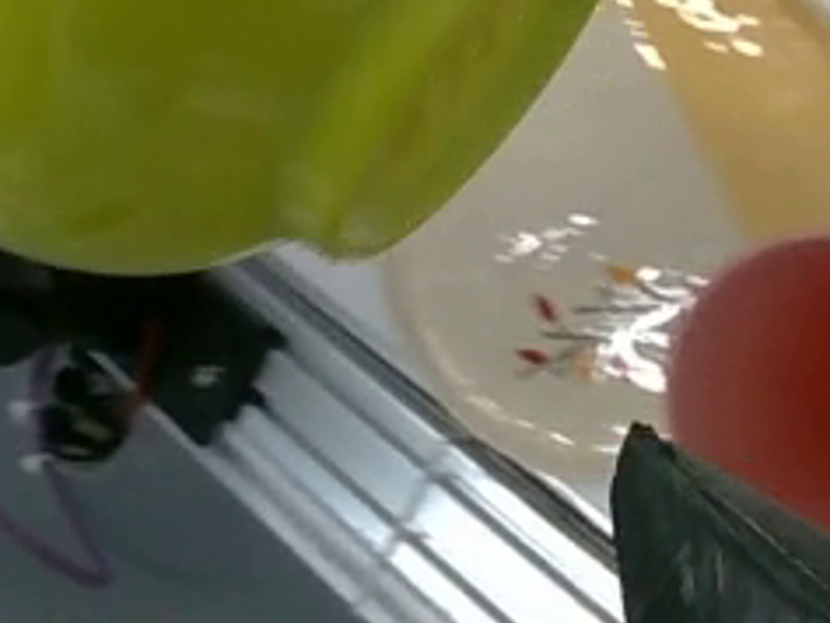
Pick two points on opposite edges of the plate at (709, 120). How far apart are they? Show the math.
Physical size ≈ 20.4 cm
Edge pixels: (490, 439), (819, 3)
Size in the image = sqrt((819 - 490)^2 + (439 - 3)^2) = 546 px
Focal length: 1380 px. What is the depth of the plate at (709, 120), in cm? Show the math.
Distance from the camera = focal length * physical size / size in the image = 1380 * 20.4 / 546 = 51.6 cm
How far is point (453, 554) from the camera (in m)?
0.569
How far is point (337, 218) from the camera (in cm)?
15.0
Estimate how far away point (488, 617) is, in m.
0.556
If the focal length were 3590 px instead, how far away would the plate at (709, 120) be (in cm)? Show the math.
Distance from the camera = focal length * physical size / size in the image = 3590 * 20.4 / 546 = 134.1 cm
